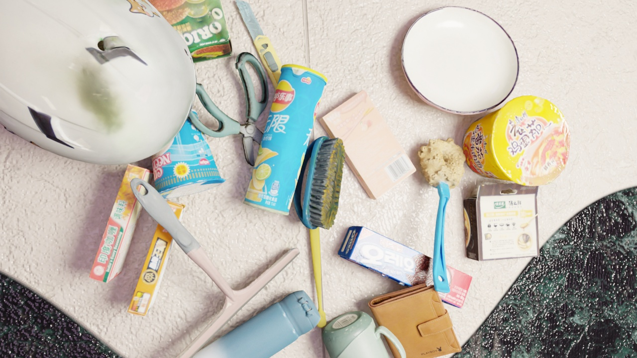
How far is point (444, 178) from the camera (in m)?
0.685
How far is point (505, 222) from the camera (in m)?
0.737
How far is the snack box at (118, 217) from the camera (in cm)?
62.6
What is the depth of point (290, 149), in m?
0.635
